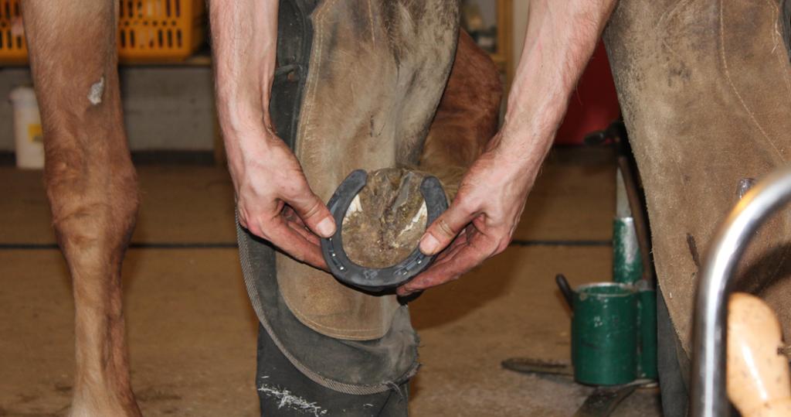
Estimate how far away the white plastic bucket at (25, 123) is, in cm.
481.6
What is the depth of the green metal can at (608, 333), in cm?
239.8
